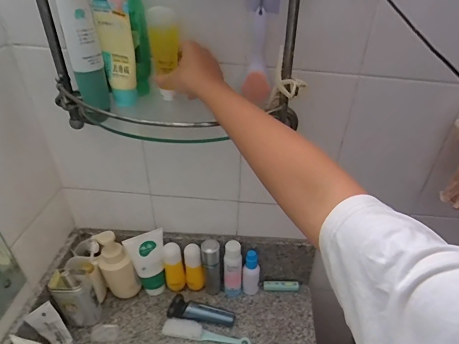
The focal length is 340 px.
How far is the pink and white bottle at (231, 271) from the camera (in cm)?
82.8
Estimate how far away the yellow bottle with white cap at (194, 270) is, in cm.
84.4
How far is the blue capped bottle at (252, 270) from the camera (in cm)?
85.2
